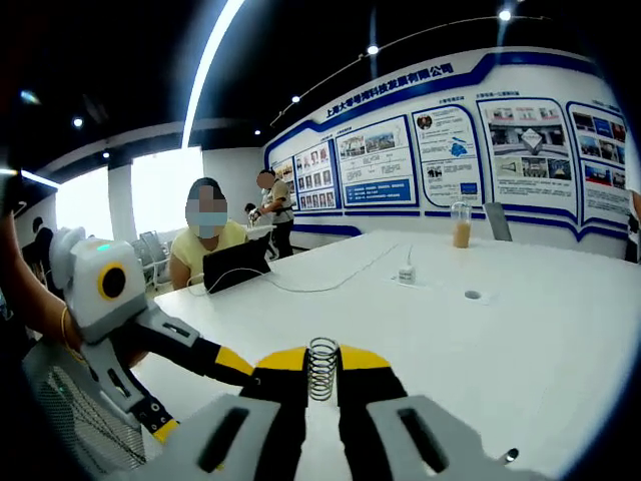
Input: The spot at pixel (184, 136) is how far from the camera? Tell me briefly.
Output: 2.74 meters.
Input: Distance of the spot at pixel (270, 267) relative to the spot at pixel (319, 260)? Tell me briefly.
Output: It comes to 0.18 meters.
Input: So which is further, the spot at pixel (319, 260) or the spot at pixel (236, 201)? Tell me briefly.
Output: The spot at pixel (236, 201).
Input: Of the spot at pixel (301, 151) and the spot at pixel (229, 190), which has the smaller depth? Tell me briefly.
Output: I'd say the spot at pixel (301, 151).
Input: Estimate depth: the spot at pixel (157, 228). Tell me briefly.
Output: Around 3.29 meters.
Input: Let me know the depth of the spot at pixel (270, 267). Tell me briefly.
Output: About 0.76 meters.
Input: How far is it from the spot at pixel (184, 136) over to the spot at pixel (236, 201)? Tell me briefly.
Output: Somewhere around 1.95 meters.
